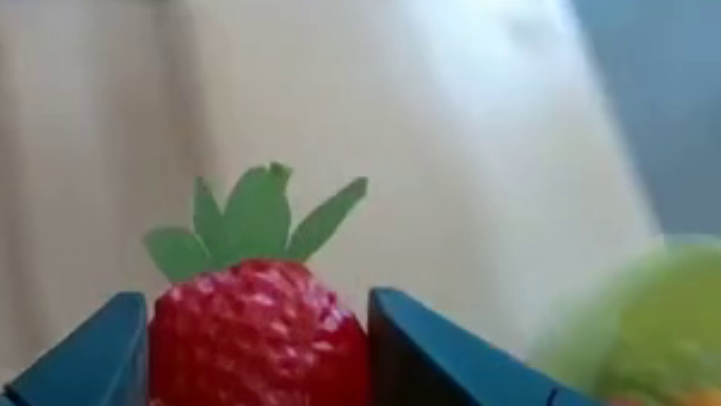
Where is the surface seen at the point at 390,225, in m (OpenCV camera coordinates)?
(0.009, 0.008, 0.276)

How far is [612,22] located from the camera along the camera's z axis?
2.319 metres

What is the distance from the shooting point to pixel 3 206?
1.131 feet

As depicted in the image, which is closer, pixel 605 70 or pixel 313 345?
pixel 313 345

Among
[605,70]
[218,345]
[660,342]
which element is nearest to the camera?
[218,345]

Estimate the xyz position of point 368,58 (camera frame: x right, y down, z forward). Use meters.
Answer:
(0.002, -0.055, 0.302)

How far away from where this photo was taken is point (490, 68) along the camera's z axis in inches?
13.25

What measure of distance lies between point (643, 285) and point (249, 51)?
143 mm

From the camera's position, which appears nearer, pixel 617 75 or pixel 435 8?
pixel 435 8

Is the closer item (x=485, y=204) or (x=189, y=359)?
(x=189, y=359)

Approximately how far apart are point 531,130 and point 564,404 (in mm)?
265

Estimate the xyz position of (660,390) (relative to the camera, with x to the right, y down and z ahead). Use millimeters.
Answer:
(89, 58, 262)

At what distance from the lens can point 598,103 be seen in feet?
1.187

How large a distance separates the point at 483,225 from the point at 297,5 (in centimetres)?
10.6

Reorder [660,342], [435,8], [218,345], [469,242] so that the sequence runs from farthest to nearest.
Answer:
1. [435,8]
2. [469,242]
3. [660,342]
4. [218,345]

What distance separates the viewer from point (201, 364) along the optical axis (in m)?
0.095

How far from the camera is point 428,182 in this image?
0.294m

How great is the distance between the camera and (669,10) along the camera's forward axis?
97.94 inches

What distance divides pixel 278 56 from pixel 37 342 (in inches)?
6.80

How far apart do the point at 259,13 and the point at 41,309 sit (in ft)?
0.560

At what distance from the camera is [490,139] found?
12.59 inches

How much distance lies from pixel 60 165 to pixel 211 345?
30.5 cm

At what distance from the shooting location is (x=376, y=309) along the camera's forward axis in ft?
0.345
